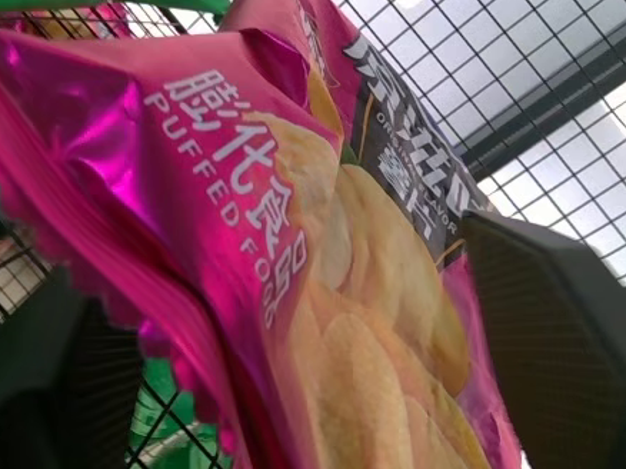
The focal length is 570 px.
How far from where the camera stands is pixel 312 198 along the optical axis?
0.086m

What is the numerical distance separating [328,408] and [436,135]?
112mm

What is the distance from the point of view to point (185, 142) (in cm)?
6.7

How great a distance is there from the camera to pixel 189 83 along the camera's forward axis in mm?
70

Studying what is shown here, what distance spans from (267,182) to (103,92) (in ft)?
0.083

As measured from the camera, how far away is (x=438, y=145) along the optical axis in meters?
0.175

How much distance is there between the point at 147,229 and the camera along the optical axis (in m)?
0.061

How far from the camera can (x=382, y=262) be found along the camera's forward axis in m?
0.124

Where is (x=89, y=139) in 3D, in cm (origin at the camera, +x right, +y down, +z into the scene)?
(-2.5, -1.1, 6.0)

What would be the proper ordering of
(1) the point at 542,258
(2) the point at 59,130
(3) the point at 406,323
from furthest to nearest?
(3) the point at 406,323 → (1) the point at 542,258 → (2) the point at 59,130

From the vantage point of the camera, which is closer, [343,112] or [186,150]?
[186,150]

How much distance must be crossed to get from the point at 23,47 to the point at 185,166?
0.022m

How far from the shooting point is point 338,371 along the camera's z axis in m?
0.095

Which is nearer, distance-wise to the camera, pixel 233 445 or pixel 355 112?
pixel 233 445

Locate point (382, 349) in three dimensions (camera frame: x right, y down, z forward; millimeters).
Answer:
(13, 21, 109)

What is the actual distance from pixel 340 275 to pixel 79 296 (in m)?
0.050

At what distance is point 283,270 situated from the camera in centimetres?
7.6

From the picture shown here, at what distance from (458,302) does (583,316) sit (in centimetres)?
7.6

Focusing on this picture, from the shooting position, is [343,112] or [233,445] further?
[343,112]

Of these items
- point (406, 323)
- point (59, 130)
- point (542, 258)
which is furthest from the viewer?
point (406, 323)

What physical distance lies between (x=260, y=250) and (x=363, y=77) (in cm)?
9.4

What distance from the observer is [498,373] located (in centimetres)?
9.6

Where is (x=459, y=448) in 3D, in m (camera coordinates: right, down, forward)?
(0.031, 0.045, 0.126)
